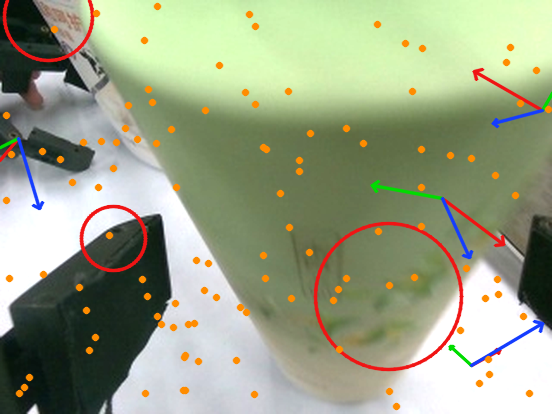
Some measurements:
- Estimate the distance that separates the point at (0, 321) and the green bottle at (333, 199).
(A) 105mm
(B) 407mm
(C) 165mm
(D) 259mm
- D
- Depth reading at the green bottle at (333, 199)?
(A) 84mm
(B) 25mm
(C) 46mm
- C
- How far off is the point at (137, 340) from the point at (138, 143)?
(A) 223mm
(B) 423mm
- A
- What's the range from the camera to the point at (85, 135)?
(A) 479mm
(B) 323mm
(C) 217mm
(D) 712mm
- B
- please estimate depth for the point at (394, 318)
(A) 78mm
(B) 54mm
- A
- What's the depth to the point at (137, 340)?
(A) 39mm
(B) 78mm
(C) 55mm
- B
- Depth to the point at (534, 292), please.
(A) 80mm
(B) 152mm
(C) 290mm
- A
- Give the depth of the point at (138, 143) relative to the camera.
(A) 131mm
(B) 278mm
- B
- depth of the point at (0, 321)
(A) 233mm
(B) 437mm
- A
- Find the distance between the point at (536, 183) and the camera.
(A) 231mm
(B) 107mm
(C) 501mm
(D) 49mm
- A
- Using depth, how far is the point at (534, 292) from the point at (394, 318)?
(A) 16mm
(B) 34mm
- B
